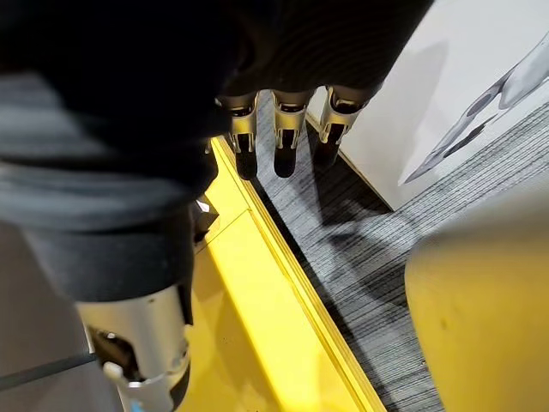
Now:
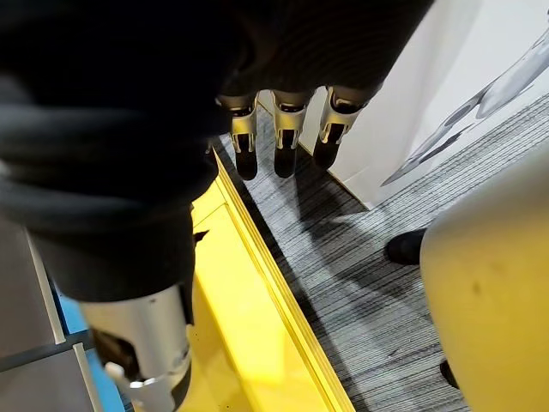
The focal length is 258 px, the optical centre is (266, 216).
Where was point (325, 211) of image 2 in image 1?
[348, 214]
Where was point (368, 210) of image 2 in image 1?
[393, 211]
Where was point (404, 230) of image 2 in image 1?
[432, 229]
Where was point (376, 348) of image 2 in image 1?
[408, 354]
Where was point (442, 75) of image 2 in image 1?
[458, 62]
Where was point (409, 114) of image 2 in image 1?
[429, 104]
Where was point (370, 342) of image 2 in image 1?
[402, 347]
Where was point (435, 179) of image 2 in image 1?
[461, 176]
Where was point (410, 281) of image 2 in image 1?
hidden
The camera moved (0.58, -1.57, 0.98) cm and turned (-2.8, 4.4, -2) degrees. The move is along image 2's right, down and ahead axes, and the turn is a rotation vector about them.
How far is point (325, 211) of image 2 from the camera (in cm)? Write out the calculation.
Match in image 1: (348, 214)
Lens distortion: small
With the camera's turn undone = (348, 214) rotated by (2.8, -4.4, 2) degrees = (327, 204)
Disparity in y = 204 - 211 = -7 px, too small to triangulate
Estimated depth ≈ 58.8 cm
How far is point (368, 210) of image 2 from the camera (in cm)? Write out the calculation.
Match in image 1: (393, 211)
Lens distortion: small
With the camera's turn undone = (393, 211) rotated by (2.8, -4.4, 2) degrees = (370, 203)
Disparity in y = 203 - 210 = -7 px, too small to triangulate
Estimated depth ≈ 54.7 cm
